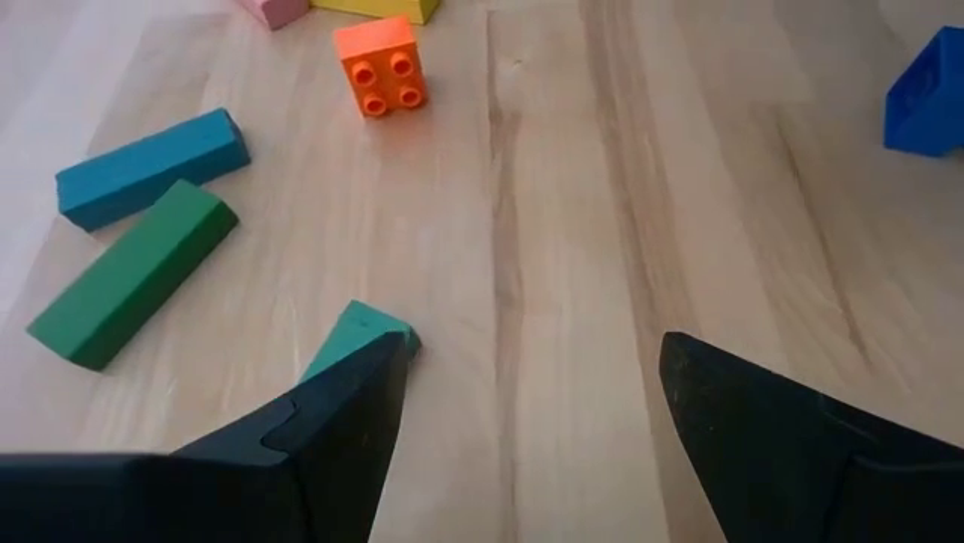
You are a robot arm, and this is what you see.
If you cut the photo in half but wanted to keep the small blue square block at (925,97), which half would you throw away, left or right? Format: JSON Answer: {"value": "left"}
To line up the gripper with the orange cube at (377,46), which way, left or right, should the orange cube at (377,46) be moved in the camera's view? Format: JSON Answer: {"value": "right"}
To make more packing room between the gripper and the orange cube at (377,46), which direction should the orange cube at (377,46) be pushed, as seen from the camera, right or left? Format: JSON Answer: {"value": "left"}
Which half of the photo should I crop off to keep the small blue square block at (925,97), right or left? Format: JSON Answer: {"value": "left"}
